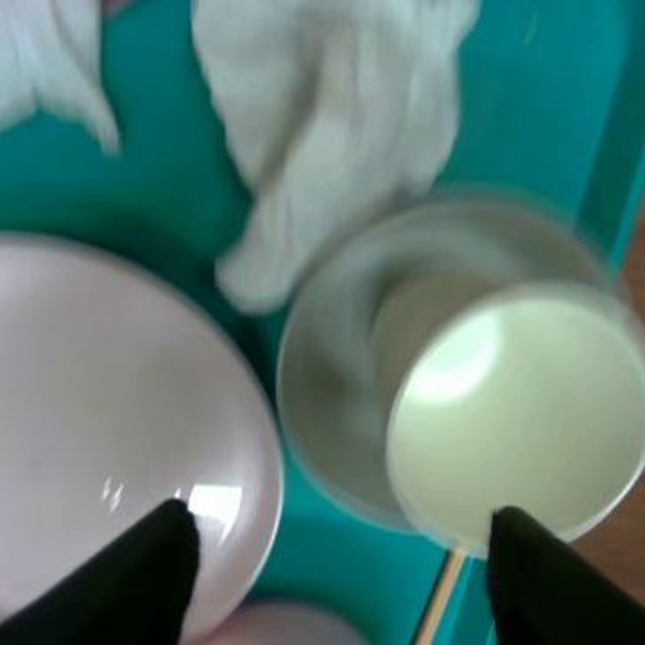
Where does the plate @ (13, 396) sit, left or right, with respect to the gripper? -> left
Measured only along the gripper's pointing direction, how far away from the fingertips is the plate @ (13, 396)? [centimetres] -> 11.8
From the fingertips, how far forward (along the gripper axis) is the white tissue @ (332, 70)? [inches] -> 4.4
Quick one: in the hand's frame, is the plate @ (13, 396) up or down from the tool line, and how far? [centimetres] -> 5.2 down
